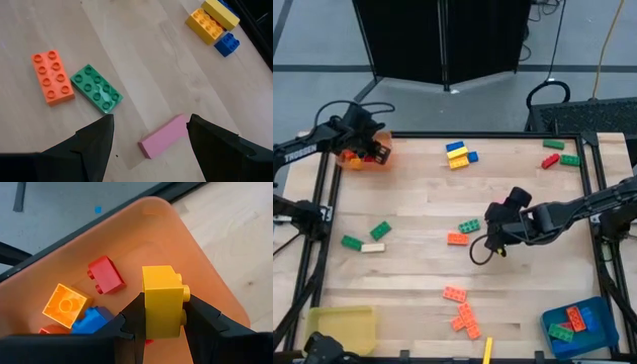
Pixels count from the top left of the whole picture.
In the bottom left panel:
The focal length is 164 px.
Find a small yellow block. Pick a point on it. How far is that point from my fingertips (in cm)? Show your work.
Where the fingertips would meet: pixel (162, 303), depth ≈ 11.0 cm
Small yellow block: pixel (161, 301), depth ≈ 8.5 cm
Ahead = object depth - fingertip depth = 8.5 - 11.0 = -2.5 cm
Right of the fingertips ≈ -0.3 cm
Down from the fingertips ≈ -0.5 cm
Total distance = sqrt(ahead^2 + right^2 + down^2) = sqrt((-2.5)^2 + (-0.3)^2 + (-0.5)^2) = 2.6 cm
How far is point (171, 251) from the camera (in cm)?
18.0
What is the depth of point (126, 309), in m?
0.080
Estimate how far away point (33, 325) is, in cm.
17.0
